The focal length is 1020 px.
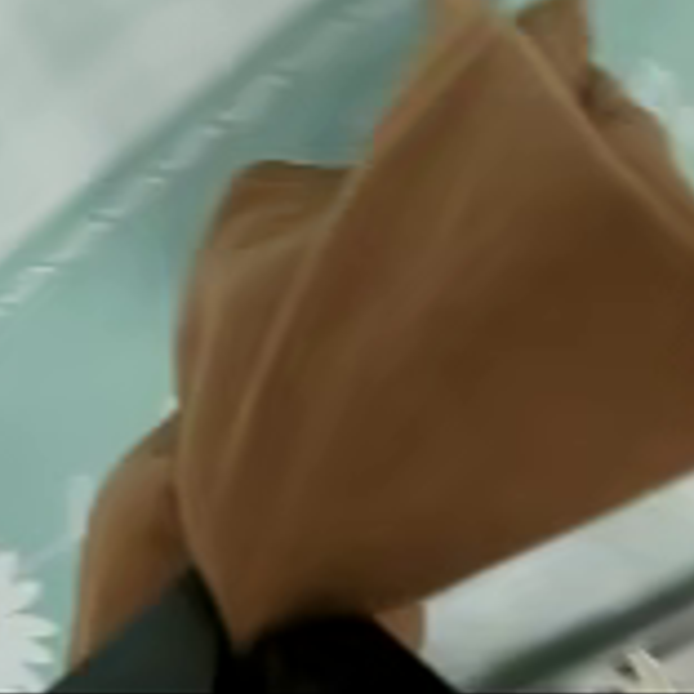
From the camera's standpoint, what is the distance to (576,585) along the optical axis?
49.9 centimetres

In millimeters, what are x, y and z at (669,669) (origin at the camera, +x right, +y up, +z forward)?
(152, -154, 501)

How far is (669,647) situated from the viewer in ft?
1.639

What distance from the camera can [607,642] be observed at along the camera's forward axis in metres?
0.504

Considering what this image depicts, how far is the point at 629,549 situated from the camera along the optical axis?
49.2 cm

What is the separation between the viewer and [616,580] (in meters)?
0.496

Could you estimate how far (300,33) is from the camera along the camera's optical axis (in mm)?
461

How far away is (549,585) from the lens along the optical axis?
1.642ft

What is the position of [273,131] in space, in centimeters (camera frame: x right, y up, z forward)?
(-3.4, 9.9, 46.9)

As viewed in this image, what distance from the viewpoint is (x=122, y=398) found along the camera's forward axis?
512 mm

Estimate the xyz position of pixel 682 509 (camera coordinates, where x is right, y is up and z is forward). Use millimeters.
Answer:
(152, -75, 484)

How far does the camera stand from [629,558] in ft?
1.616
